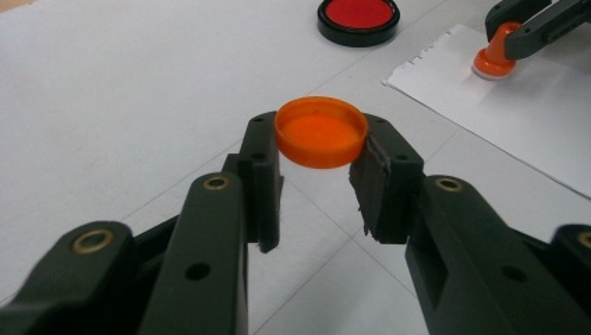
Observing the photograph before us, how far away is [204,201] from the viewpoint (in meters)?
0.071

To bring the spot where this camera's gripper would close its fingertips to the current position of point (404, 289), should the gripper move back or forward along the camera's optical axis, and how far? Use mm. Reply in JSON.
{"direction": "forward", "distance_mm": 33}

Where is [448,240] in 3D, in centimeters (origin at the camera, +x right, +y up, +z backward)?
(3.2, -1.5, -6.3)

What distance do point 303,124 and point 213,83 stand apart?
0.142 m

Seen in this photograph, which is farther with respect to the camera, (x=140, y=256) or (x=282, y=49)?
(x=282, y=49)

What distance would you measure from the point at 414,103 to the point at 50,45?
12.08 inches

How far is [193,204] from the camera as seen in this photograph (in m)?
0.070

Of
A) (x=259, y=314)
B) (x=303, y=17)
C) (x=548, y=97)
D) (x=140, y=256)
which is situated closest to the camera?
(x=140, y=256)

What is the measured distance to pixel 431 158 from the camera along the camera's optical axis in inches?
7.17

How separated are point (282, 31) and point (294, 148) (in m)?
0.202

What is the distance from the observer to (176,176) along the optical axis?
0.180 meters

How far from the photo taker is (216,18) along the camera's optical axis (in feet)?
0.914

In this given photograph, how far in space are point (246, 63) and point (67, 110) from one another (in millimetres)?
133

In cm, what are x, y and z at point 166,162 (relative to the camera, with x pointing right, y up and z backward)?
(-8.0, 0.3, -18.6)

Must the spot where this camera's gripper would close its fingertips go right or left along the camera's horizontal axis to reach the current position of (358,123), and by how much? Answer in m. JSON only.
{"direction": "right", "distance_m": 0.018}

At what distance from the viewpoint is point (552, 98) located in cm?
20.7

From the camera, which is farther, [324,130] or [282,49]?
[282,49]

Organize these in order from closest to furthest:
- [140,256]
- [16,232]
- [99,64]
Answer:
[140,256] → [16,232] → [99,64]

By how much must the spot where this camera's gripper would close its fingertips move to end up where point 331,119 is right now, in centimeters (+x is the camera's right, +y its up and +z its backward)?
(0.8, 1.3, -0.5)

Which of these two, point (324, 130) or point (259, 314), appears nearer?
point (324, 130)

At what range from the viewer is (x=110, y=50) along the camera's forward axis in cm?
25.5

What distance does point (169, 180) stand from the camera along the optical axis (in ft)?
0.585

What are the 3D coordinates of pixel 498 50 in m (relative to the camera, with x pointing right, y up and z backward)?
(0.138, 0.080, -0.205)

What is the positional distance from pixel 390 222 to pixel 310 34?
0.216 metres

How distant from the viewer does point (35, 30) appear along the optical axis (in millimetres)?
276

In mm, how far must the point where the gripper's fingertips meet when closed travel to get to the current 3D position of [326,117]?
17

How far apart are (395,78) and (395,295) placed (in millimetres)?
152
